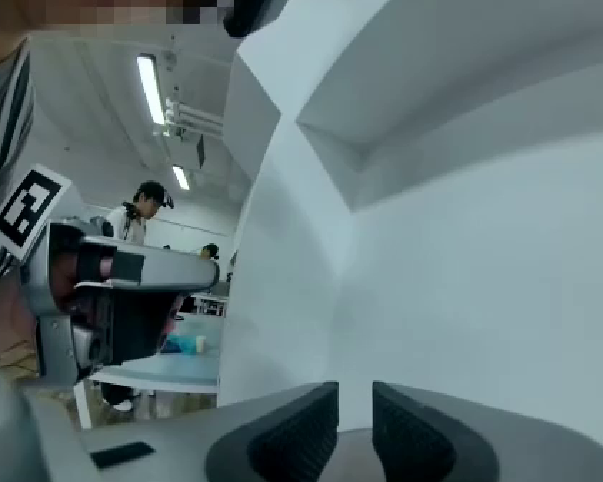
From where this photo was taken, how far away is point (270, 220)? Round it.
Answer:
38 cm.
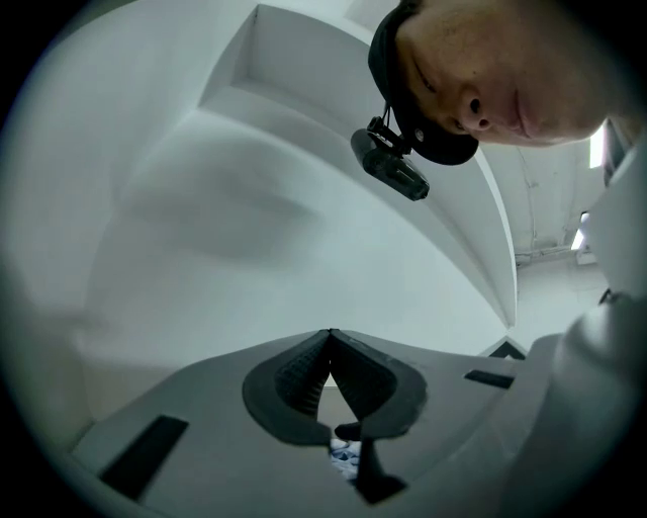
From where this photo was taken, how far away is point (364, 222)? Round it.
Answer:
25 cm.
